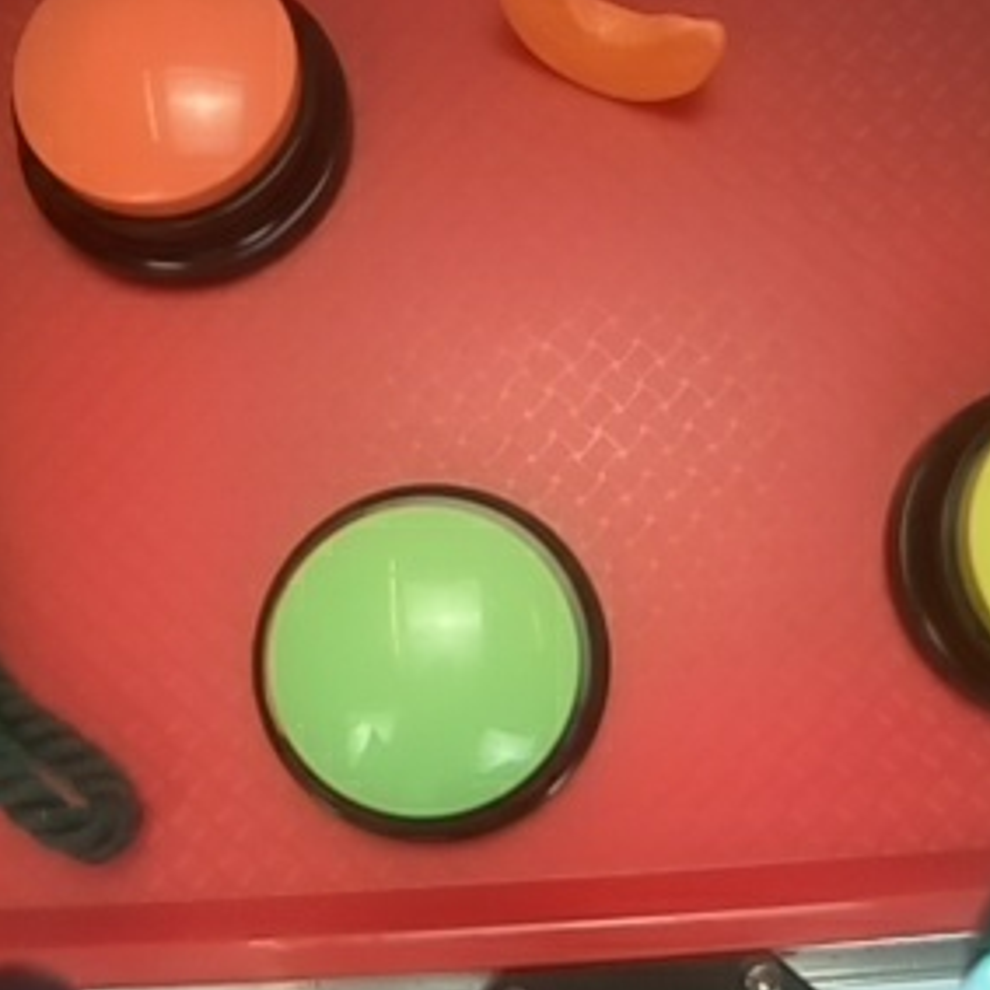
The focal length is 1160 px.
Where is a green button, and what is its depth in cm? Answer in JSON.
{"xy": [425, 655], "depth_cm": 25.8}
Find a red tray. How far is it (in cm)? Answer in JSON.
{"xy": [722, 299], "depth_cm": 29.4}
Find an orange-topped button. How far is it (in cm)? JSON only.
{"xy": [169, 89], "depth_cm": 25.8}
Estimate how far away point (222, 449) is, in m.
0.29
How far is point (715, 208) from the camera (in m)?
0.30
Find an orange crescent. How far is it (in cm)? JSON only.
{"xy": [617, 29], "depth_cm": 28.0}
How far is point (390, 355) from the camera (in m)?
0.29
